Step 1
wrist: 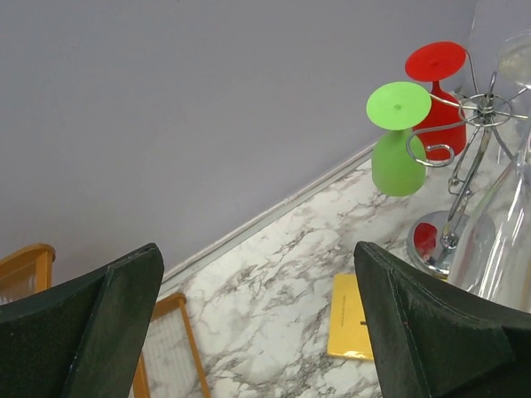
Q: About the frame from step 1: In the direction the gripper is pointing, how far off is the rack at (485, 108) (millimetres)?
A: 260 mm
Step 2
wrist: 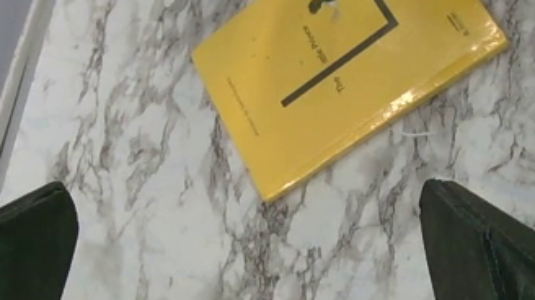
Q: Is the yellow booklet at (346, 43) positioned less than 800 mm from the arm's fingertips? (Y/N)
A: Y
